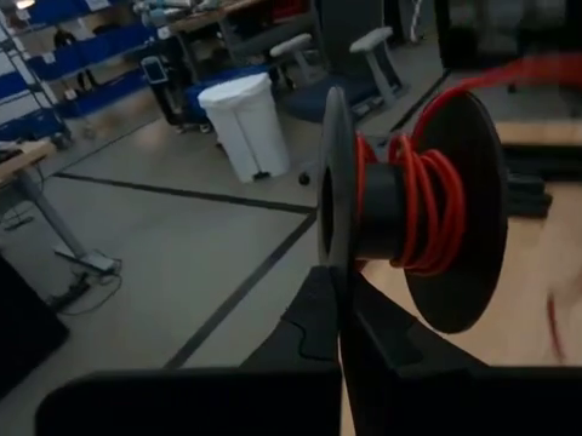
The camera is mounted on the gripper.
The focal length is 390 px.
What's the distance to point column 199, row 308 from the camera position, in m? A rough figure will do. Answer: Roughly 1.74 m.
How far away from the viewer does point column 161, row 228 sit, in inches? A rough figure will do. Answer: 98 in.
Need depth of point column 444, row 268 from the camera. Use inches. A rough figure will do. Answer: The camera is 5 in from point column 444, row 268.
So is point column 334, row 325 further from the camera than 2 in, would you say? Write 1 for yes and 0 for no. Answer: 1
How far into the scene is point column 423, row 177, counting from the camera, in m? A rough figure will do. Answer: Estimated at 0.12 m.
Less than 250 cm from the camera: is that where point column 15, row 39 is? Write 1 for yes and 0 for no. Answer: 0
